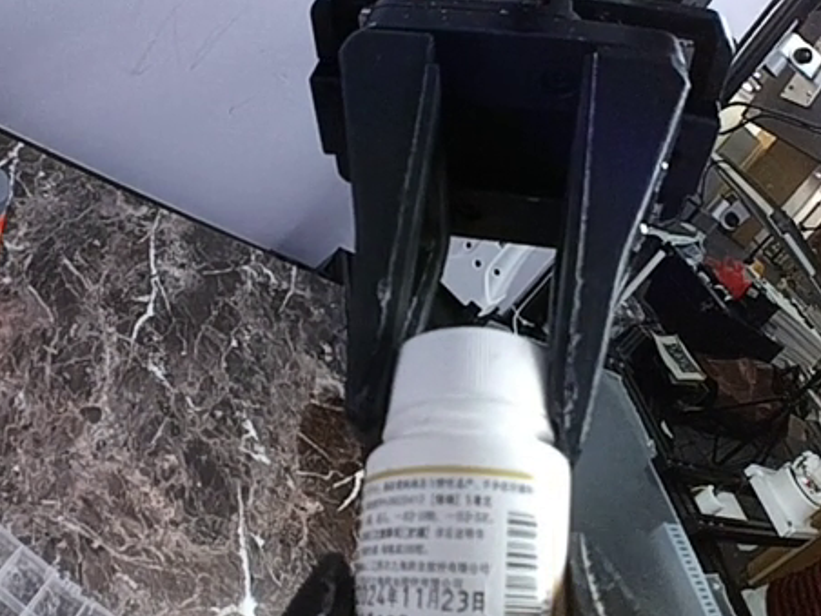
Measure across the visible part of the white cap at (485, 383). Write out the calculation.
Actual size ≈ 2.4 cm
Edges: (394, 382), (543, 385)
Apparent size = √((543 - 394)² + (385 - 382)²) = 149 px
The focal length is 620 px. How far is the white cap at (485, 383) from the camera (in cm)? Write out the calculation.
Depth = focal length · actual size / apparent size = 620 · 2.4 / 149 = 10.0 cm
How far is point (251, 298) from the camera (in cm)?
61.7
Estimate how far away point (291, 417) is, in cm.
52.7
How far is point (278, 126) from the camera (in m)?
0.691
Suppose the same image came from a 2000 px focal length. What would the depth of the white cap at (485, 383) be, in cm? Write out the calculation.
Depth = focal length · actual size / apparent size = 2000 · 2.4 / 149 = 32.2 cm
